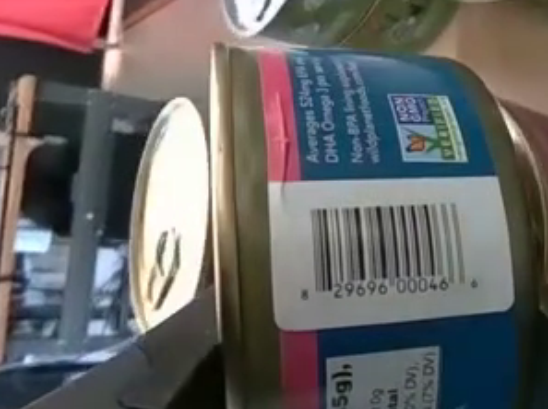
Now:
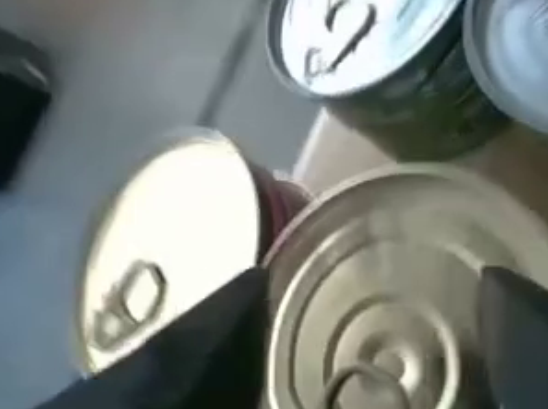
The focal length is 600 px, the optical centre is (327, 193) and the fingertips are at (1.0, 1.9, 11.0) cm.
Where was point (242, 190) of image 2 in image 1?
[201, 137]
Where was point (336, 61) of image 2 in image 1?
out of view
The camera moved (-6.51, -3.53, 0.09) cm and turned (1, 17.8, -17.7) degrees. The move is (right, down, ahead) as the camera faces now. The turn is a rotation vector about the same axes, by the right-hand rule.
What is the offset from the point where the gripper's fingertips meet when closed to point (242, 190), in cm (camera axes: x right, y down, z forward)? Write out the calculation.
In image 1: (201, 137)
Lens distortion: small
Corrected for the turn = (201, 137) rotated by (-1, -17.8, 17.7) degrees = (15, 71)
Shift in x = 15 - 242 = -227 px
Pixels from centre = 15 - 327 = -312 px
Depth = (focal length * move right - pixels from centre * move ahead) / shift = (600 * (-6.51) - (-312) * 0.09) / (-227) = (-3906 - (-28.08)) / (-227) = -3877.92 / (-227) = 17.1 cm
Right of the camera = (x - centre x) * depth / focal length = (242 - 327) * 17.1 / 600 = -2.4 cm
Down from the camera = (y - centre y) * depth / focal length = (190 - 193) * 17.1 / 600 = -0.1 cm
Offset = (right, down, depth) - fingertips = (-2.4, -0.1, 17.1) - (1.0, 1.9, 11.0) = (-3.4, -2.0, 6.1) cm
Between the fingers? no
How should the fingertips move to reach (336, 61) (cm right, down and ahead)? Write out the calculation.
In image 1: out of view, so can't triangulate
Estimated depth ~ 19.7 cm
Right of the camera = (x - centre x) * depth / focal length = (336 - 327) * 19.7 / 600 = 0.3 cm
Down from the camera = (y - centre y) * depth / focal length = (61 - 193) * 19.7 / 600 = -4.3 cm
Offset = (right, down, depth) - fingertips = (0.3, -4.3, 19.7) - (1.0, 1.9, 11.0) = (-0.7, -6.2, 8.7) cm
Between the fingers? no
